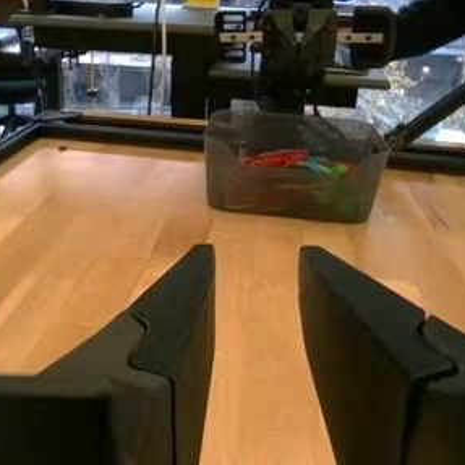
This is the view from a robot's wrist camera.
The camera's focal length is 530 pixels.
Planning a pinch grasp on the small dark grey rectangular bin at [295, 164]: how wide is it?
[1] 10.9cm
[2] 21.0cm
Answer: 1
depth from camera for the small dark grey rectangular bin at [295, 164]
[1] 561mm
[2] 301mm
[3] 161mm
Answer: 1
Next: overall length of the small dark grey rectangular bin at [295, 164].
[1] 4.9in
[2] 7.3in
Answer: 2
